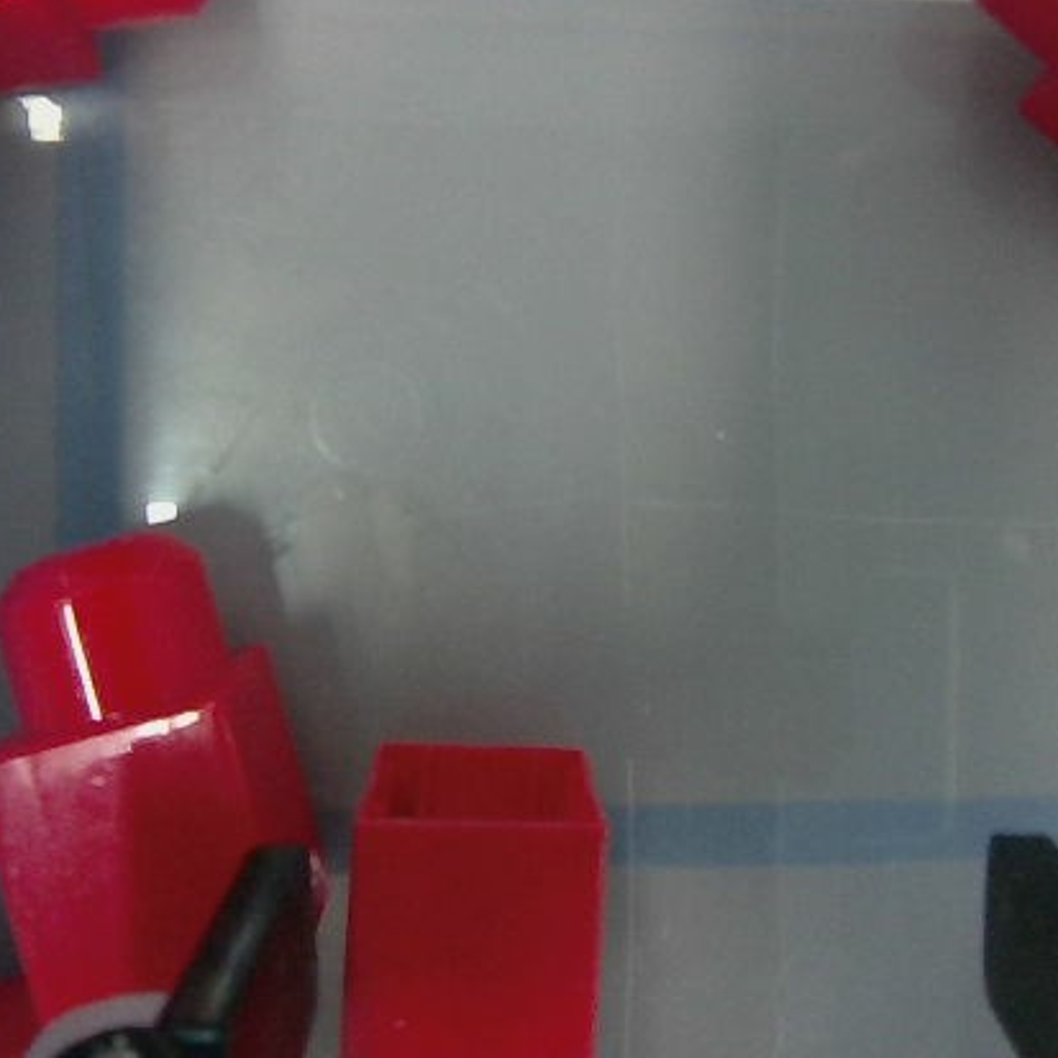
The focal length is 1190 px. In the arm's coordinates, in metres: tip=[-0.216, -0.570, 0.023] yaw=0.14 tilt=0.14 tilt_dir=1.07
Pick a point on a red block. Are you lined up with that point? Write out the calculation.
Red block: pixel (477, 867)
Spot straight below the gripper: (617, 817)
Error right in the picture: about -0.022 m
Error up in the picture: about 0.007 m (measured parallel to the ground, though from here the point appears below the landing spot)
Picture right, in the arm's axes = (cos(yaw), sin(yaw)) = (cos(0.14), sin(0.14)) = (0.990, 0.140)
Picture up, in the arm's axes = (-sin(yaw), cos(yaw)) = (-0.140, 0.990)
Move = error right * picture right + error up * picture up = -0.022 * (0.990, 0.140) + 0.007 * (-0.140, 0.990) = (-0.023, 0.004) m
Target = tip + move = (-0.216, -0.570) + (-0.023, 0.004) = (-0.239, -0.566) m
Length of the move = sqrt((-0.023)^2 + 0.004^2) = 0.023 m
Lined up (within 0.02 m)? 0.023 >= 0.02, so no
